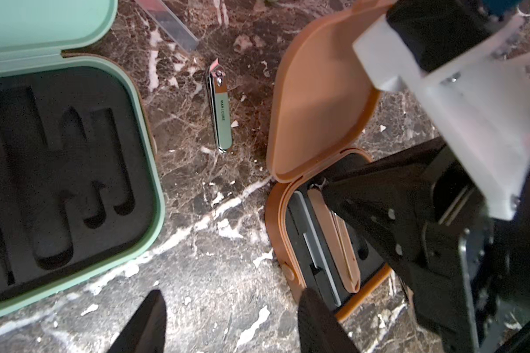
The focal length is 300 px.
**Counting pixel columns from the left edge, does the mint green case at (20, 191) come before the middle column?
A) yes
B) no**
A)

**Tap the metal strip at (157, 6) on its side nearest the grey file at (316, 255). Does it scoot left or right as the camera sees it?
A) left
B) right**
A)

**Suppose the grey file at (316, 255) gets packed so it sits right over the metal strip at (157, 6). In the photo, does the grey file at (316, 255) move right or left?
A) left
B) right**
A)

